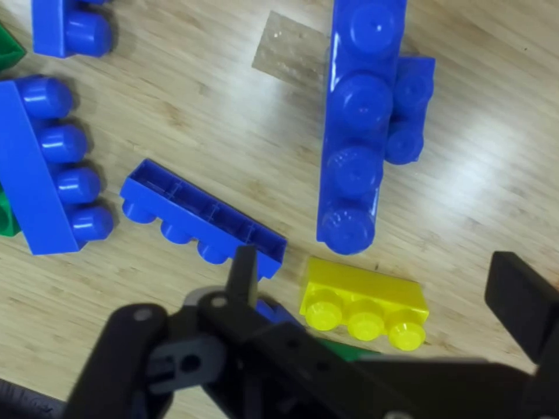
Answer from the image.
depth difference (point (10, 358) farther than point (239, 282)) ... 30 cm
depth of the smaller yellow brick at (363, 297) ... 32 cm
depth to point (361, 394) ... 7 cm
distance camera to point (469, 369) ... 9 cm
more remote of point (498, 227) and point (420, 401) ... Point (498, 227)
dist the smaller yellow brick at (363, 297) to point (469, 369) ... 23 cm
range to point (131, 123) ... 32 cm
